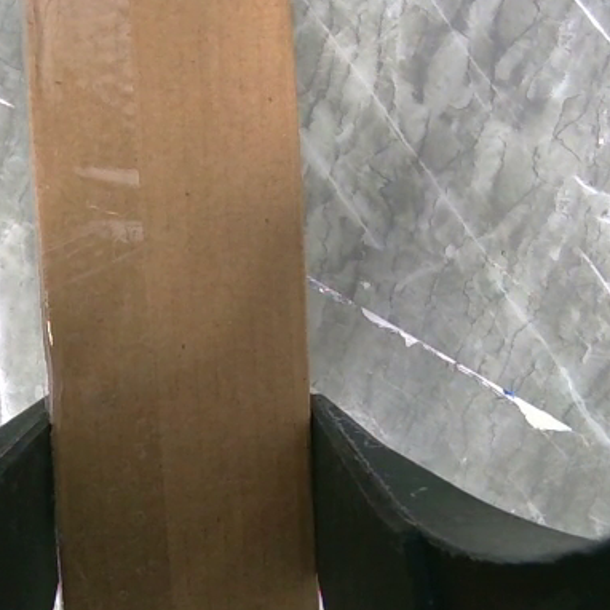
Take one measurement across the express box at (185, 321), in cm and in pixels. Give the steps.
Actual size ≈ 5.1 cm
Edge pixels: (46, 331), (305, 313)
Apparent size = √((305 − 46)² + (331 − 313)²) = 260 px
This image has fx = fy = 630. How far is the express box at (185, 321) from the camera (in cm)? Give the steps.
Distance from the camera = focal length × actual size ÷ apparent size = 630 × 5.1 ÷ 260 = 12.4 cm
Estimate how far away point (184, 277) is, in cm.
12.1
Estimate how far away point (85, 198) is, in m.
0.117
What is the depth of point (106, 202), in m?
0.118
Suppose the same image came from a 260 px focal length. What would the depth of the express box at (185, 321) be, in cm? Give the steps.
Distance from the camera = focal length × actual size ÷ apparent size = 260 × 5.1 ÷ 260 = 5.1 cm
